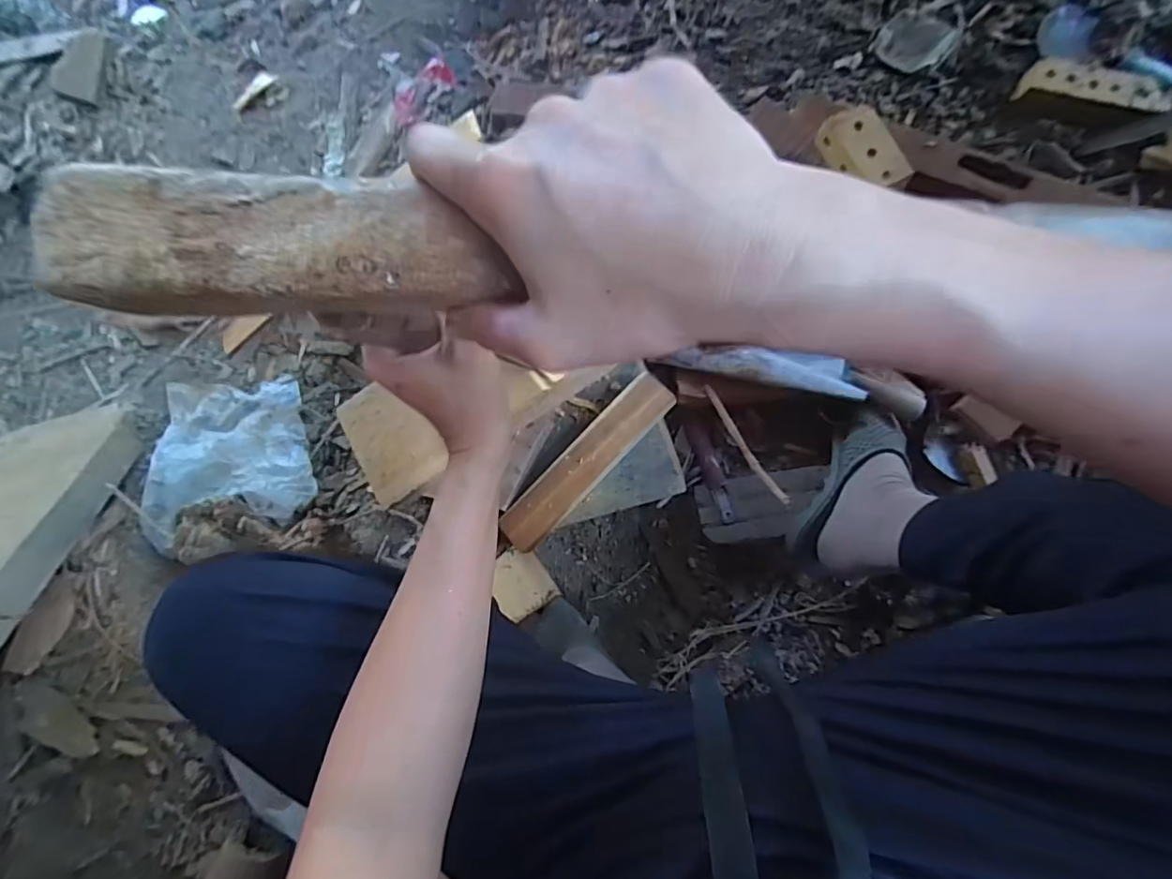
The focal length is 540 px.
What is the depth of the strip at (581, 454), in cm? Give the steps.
Opposite edges: (663, 384), (507, 544)
Real span ≈ 23.0 cm
Span in the image = √((663 − 507)² + (544 − 384)²) = 223 px
Depth = focal length × real span ÷ span in the image = 540 × 23.0 ÷ 223 = 55.7 cm
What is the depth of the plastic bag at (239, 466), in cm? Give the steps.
Opposite edges: (171, 383), (171, 558)
Real span ≈ 23.7 cm
Span in the image = 558 − 383 = 175 px
Depth = focal length × real span ÷ span in the image = 540 × 23.7 ÷ 175 = 73.1 cm
